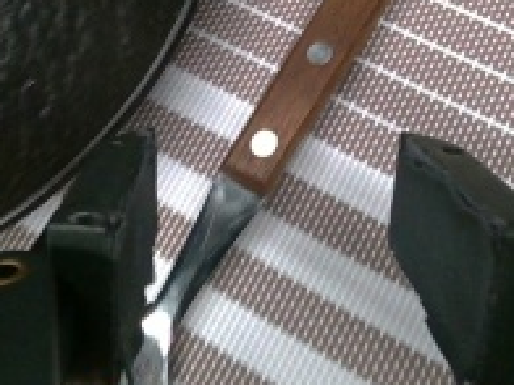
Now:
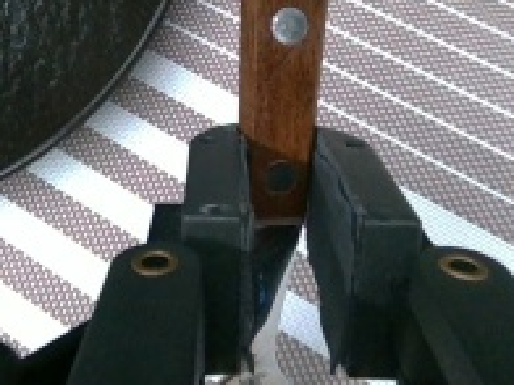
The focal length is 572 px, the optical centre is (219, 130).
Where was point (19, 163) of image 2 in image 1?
[4, 220]
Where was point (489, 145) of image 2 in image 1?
out of view
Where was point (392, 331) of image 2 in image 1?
on the gripper
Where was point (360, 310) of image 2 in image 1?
on the gripper
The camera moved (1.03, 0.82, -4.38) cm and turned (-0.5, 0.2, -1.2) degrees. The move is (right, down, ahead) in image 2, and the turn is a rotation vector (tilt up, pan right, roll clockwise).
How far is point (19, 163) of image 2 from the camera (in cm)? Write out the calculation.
In image 1: (4, 220)
Lens distortion: small
Corrected for the turn = (4, 220) rotated by (0.5, -0.2, 1.2) degrees = (0, 210)
Disparity in y = 210 - 163 = 47 px
Pixels from centre = 210 - 130 = 80 px
Depth = (focal length × move down - pixels from centre × move ahead) / disparity = (572 × 0.82 - 80 × (-4.38)) / 47 = (469.04 - (-350.4)) / 47 = 819.44 / 47 = 17.4 cm
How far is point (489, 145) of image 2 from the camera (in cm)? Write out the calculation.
In image 1: out of view, so can't triangulate
Depth by eye ≈ 18.1 cm
